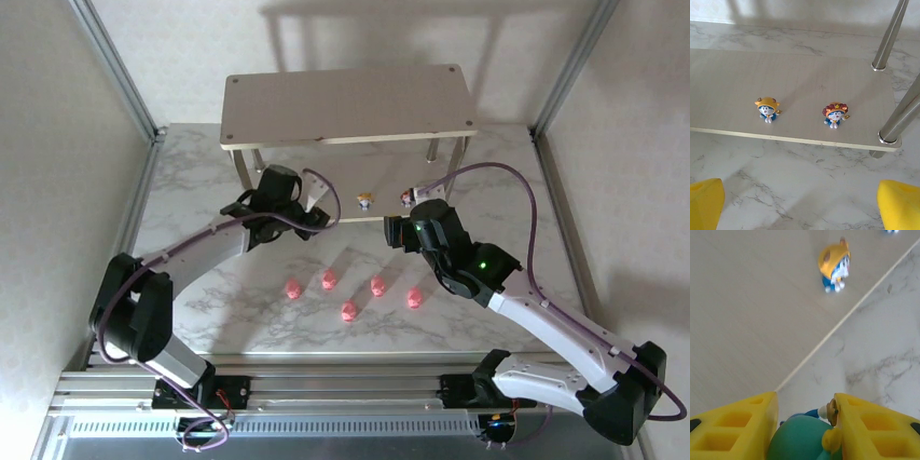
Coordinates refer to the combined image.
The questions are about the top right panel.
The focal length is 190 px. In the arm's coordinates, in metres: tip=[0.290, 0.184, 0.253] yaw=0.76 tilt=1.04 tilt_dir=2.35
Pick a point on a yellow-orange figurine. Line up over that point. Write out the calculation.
Yellow-orange figurine: pixel (767, 109)
Spot straight below the gripper: (806, 228)
Gap right in the image ≈ -0.056 m
Gap up in the image ≈ 0.151 m
Image right, in the arm's axes = (cos(yaw), sin(yaw)) = (cos(0.76), sin(0.76)) = (0.725, 0.689)
Image up, in the arm's axes = (-sin(yaw), cos(yaw)) = (-0.689, 0.725)
Move = gap right × image right + gap up × image up = -0.056 × (0.725, 0.689) + 0.151 × (-0.689, 0.725) = (-0.145, 0.071) m
Goal = tip + move = (0.290, 0.184) + (-0.145, 0.071) = (0.145, 0.255) m
Length of the move = √((-0.145)² + 0.071²) = 0.161 m
Lined up already (within 0.02 m)? 0.161 ≥ 0.02, so no
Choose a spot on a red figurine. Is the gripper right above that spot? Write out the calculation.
Red figurine: pixel (835, 115)
Spot straight below the gripper: (806, 228)
Gap right in the image ≈ 0.046 m
Gap up in the image ≈ 0.138 m
Image right, in the arm's axes = (cos(yaw), sin(yaw)) = (cos(0.76), sin(0.76)) = (0.725, 0.689)
Image up, in the arm's axes = (-sin(yaw), cos(yaw)) = (-0.689, 0.725)
Move = gap right × image right + gap up × image up = 0.046 × (0.725, 0.689) + 0.138 × (-0.689, 0.725) = (-0.062, 0.132) m
Goal = tip + move = (0.290, 0.184) + (-0.062, 0.132) = (0.228, 0.316) m
Length of the move = √((-0.062)² + 0.132²) = 0.146 m
Lined up (within 0.02 m)? 0.146 ≥ 0.02, so no
